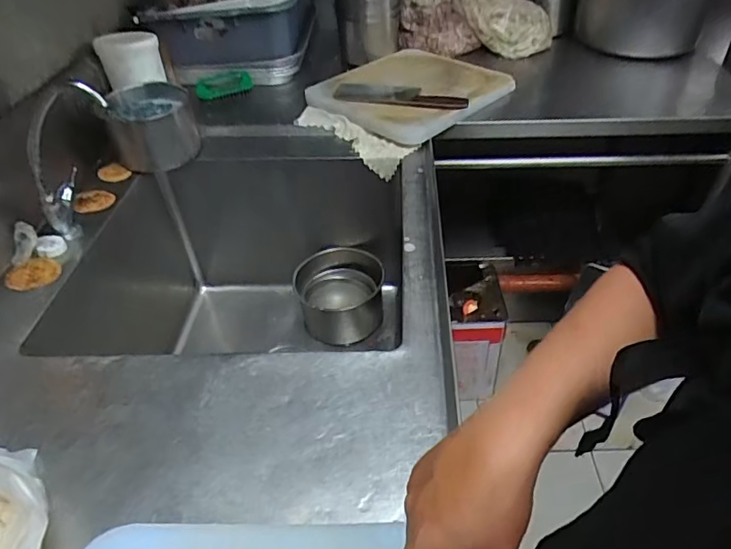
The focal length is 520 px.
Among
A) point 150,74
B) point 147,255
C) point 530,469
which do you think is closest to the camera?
point 530,469

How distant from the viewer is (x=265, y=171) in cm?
108.2

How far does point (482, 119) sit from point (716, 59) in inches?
28.67

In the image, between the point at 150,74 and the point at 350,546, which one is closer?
the point at 350,546

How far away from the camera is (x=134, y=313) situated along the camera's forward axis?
128.2 centimetres

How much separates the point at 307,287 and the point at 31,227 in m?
0.54

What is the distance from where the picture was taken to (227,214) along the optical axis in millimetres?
1165

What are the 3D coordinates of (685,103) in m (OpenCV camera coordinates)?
(0.864, -0.462, 1.346)

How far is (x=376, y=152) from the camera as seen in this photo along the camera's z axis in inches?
41.97

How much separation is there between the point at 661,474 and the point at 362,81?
109.1 centimetres

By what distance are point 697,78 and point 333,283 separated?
110.6cm

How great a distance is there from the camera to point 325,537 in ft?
1.58

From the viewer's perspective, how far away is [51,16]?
1002 mm

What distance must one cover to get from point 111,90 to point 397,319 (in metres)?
0.80

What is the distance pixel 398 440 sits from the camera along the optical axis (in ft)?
1.91

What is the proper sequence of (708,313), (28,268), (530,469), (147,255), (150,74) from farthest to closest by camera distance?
(147,255) → (150,74) → (28,268) → (530,469) → (708,313)

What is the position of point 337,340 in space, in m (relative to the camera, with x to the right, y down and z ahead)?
(-0.061, 0.146, 1.156)

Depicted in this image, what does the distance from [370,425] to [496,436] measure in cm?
29.3

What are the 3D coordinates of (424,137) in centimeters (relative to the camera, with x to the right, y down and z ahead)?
(12.3, -28.0, 105.9)

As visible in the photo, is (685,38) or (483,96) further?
(685,38)

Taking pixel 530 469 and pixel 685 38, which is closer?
pixel 530 469

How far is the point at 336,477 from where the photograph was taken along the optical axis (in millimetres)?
554

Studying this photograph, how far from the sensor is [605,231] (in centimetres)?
170.0
